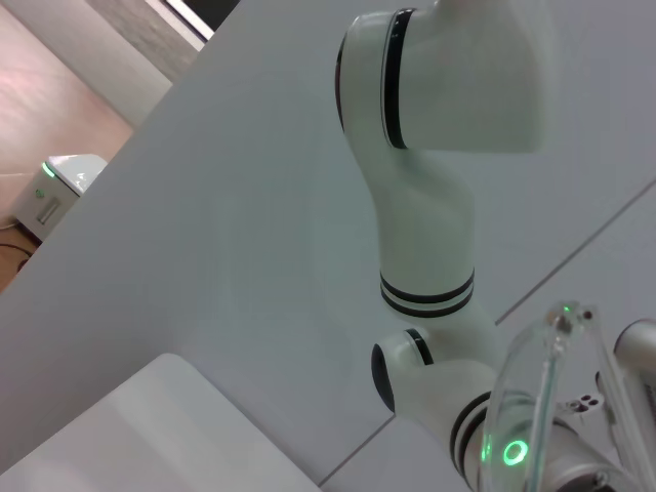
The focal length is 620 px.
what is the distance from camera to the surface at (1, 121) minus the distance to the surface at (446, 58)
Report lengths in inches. Depth-wise, the surface at (1, 121) exceeds the surface at (446, 58) by 82.8 in.
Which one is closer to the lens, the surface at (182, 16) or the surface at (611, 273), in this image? Looking at the surface at (182, 16) and the surface at (611, 273), what sits nearer the lens is the surface at (611, 273).
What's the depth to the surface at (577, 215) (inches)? The surface at (577, 215) has a depth from the camera of 23.8 in.
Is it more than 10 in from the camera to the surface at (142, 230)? Yes.
